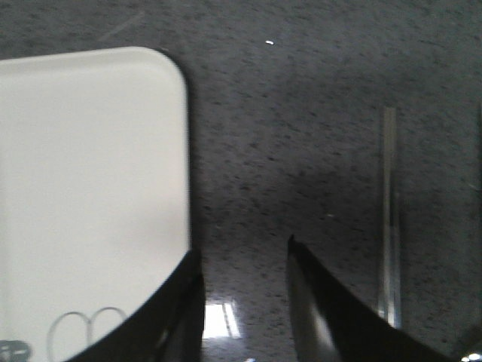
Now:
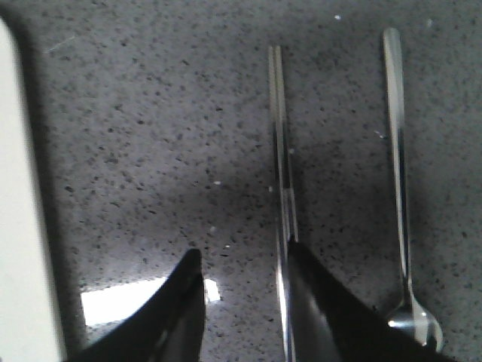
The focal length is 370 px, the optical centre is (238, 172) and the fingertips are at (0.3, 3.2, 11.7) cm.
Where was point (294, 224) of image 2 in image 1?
[395, 258]
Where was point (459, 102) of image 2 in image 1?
out of view
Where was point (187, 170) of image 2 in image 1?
[305, 202]
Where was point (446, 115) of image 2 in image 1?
out of view
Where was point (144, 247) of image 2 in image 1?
[263, 264]
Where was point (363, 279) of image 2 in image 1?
[452, 313]
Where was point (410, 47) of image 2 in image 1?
out of view
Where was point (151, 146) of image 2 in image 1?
[277, 179]
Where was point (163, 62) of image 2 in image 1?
[295, 112]
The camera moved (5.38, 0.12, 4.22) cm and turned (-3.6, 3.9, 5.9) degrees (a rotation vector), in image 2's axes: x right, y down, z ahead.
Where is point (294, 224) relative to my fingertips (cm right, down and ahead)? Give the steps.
Match in image 1: (395, 258)
Lens distortion: small
Without the rotation = (395, 258) rotated by (3.6, -3.9, -5.9) degrees = (371, 217)
Disparity in x = 371 − 294 = 77 px
Pixels from centre = 371 − 238 = 133 px
Depth = (focal length × move right − pixels from centre × move ahead) / disparity = (370 × 5.38 − 133 × 4.22) / 77 = (1990.6 − 561.26) / 77 = 1429.34 / 77 = 18.6 cm
Right of the camera = (x − centre x) × depth / focal length = (294 − 238) × 18.6 / 370 = 2.8 cm
Down from the camera = (y − centre y) × depth / focal length = (224 − 172) × 18.6 / 370 = 2.6 cm
From the fingertips = (right, down, depth) − fingertips = (2.8, 2.6, 18.6) − (0.3, 3.2, 11.7) = (2.5, -0.6, 6.9) cm
Between the fingers? no
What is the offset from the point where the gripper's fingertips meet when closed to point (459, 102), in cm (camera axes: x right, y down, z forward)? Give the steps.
Match in image 1: out of view, so can't triangulate
Depth by eye ≈ 19.5 cm
Right of the camera ≈ 11.5 cm
Down from the camera ≈ -3.6 cm
From the fingertips = (right, down, depth) − fingertips = (11.5, -3.6, 19.5) − (0.3, 3.2, 11.7) = (11.2, -6.8, 7.8) cm
Between the fingers? no
